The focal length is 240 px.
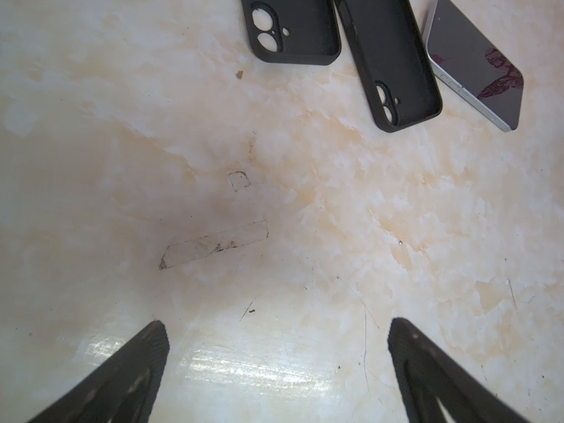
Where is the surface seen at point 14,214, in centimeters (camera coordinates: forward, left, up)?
(11.6, 13.5, -0.2)

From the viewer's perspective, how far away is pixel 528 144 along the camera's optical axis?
10.89 inches

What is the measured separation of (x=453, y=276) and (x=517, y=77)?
0.747ft

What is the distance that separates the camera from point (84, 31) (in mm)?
129

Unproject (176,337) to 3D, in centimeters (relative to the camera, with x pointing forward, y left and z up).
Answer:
(13.9, 6.2, -6.8)

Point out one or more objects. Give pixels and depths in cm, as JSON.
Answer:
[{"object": "cases", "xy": [392, 66], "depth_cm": 20.6}]

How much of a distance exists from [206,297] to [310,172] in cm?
10.6

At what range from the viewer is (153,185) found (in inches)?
5.46

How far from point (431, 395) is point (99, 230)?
16.3 centimetres

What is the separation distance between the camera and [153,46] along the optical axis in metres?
0.142

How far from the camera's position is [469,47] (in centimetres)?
23.7

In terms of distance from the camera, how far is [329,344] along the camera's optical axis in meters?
0.174

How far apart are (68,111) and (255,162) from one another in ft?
0.352

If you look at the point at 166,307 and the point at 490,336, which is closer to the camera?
the point at 166,307

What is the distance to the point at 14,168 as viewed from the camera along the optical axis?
0.117 metres

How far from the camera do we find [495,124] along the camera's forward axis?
257mm

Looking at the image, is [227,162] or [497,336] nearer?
[227,162]

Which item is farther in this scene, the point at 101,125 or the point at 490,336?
the point at 490,336
